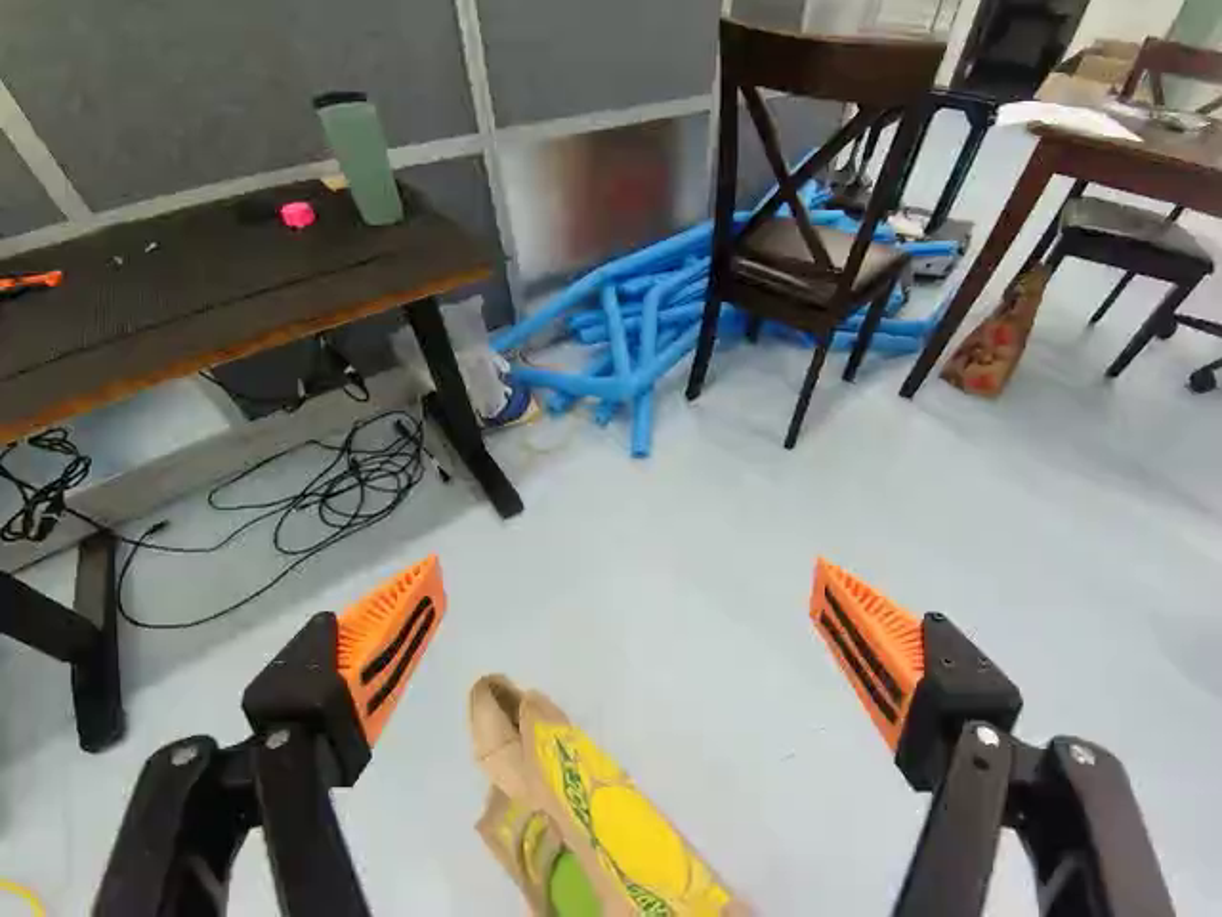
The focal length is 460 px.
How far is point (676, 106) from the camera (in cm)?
144.8
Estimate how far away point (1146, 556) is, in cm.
112.3
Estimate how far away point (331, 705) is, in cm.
11.2
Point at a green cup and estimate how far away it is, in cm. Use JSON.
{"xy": [361, 157], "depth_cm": 76.1}
